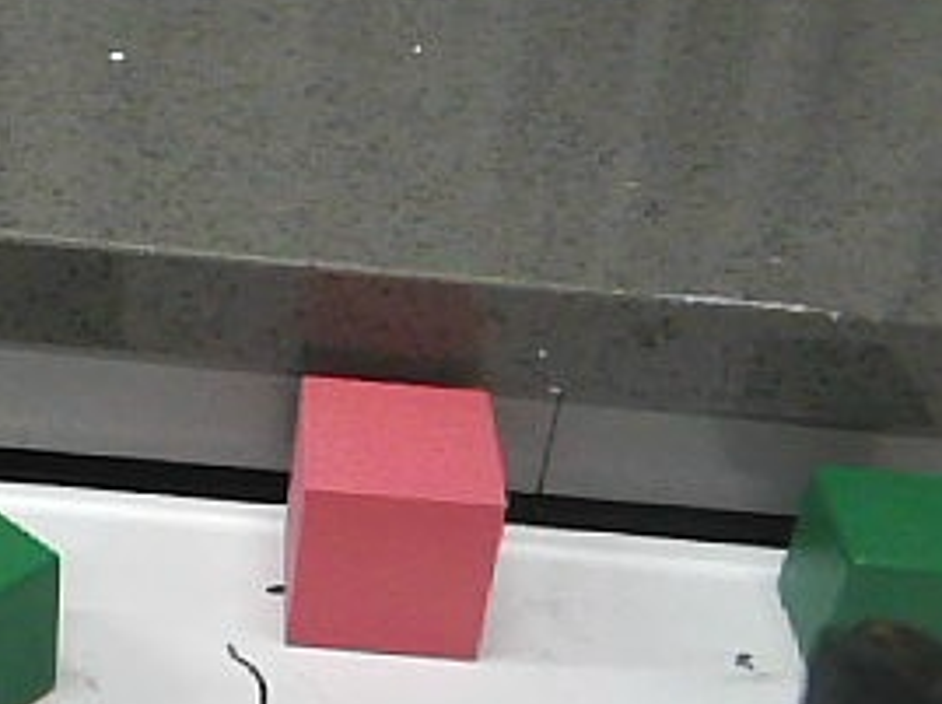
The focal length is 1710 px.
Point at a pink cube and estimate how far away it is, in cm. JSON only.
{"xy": [397, 467], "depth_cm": 50.2}
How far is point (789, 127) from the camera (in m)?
0.653
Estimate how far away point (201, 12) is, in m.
0.705
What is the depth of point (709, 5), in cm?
76.4
